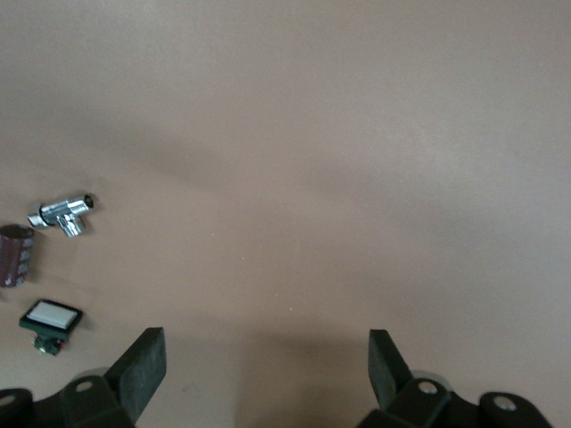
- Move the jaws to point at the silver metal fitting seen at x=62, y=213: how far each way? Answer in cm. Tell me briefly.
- You'd go 21.3 centimetres to the left and 5.1 centimetres up.
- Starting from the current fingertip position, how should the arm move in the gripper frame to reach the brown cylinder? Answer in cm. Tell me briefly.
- Head 26.2 centimetres to the left, 2.6 centimetres up and 18.2 centimetres forward.
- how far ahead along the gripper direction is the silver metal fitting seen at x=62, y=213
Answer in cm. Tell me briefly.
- Approximately 17.9 centimetres.
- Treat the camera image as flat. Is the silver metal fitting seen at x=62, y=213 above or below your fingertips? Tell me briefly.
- In the camera image, the silver metal fitting seen at x=62, y=213 is above the fingertips.
